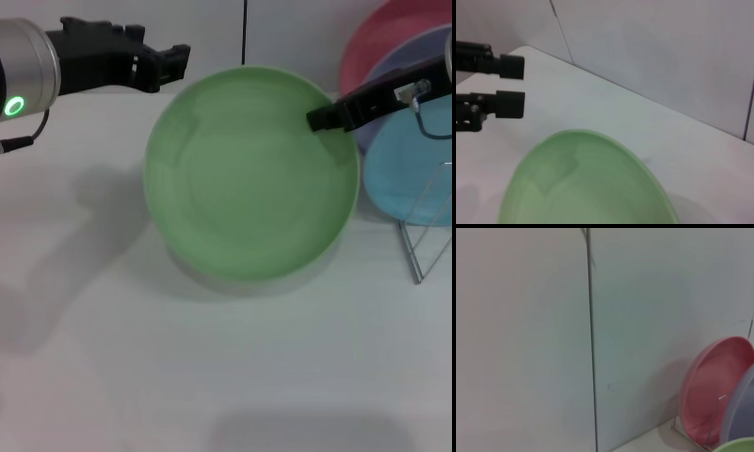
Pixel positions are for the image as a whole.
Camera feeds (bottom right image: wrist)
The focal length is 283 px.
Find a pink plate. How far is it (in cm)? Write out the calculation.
Pixel: (712, 391)
Endpoints: (689, 436), (734, 336)
Size in pixels = √((734 - 689)² + (436 - 336)²) = 110 px
True size ≈ 18.1 cm
Distance = focal length · true size / size in pixels = 283 · 18.1 / 110 = 46.6 cm
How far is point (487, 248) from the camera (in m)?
0.28
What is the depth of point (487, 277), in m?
0.29
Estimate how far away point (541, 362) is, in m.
0.36
